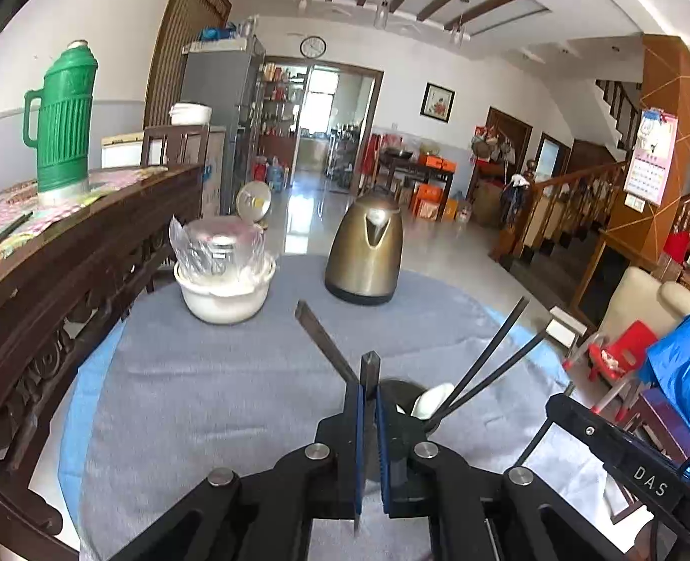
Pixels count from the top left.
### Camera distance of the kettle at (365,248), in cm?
about 58.5 cm

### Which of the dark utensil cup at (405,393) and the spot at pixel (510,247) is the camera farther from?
the spot at pixel (510,247)

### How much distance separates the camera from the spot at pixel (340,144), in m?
about 4.534 m

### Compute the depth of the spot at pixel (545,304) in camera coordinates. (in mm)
about 2305 mm

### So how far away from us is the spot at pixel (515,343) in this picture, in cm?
about 58.8 cm

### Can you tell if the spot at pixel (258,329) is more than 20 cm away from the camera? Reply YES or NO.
YES

